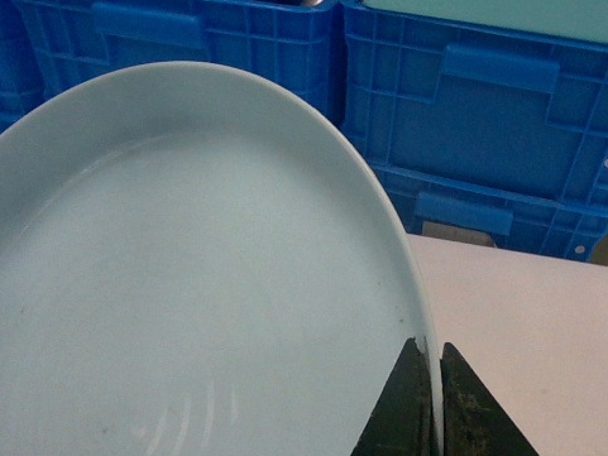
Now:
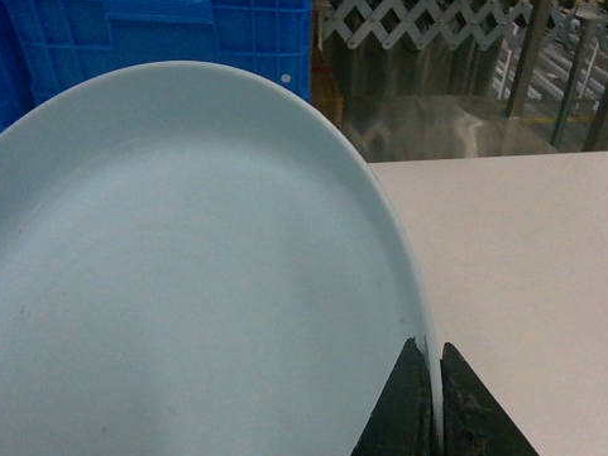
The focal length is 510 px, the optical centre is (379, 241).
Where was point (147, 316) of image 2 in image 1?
moved
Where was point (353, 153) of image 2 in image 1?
moved
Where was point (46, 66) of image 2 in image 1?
[362, 110]
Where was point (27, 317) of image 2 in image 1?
moved
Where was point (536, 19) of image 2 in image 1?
out of view
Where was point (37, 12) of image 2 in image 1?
[374, 57]
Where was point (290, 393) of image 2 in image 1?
moved
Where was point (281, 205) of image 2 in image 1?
moved
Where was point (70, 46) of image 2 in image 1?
[392, 94]
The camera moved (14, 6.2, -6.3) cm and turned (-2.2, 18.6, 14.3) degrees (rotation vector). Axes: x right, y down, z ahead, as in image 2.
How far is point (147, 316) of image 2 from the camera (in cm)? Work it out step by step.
Match in image 1: it moved, so can't triangulate
Depth by eye ~ 13.6 cm
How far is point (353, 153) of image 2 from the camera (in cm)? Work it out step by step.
Match in image 1: it moved, so can't triangulate
Depth by eye ~ 10.2 cm
